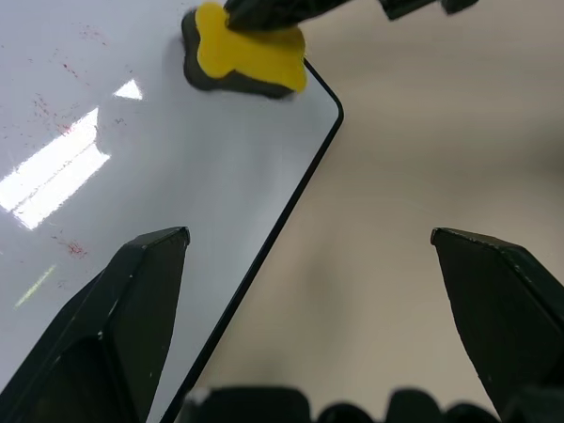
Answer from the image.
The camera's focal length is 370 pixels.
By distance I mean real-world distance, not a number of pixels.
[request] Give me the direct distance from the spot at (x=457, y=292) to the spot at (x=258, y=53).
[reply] Around 5.5 in
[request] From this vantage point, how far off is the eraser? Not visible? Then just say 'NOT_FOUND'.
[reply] Around 6.9 in
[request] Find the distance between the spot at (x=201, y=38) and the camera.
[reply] Around 6.3 in
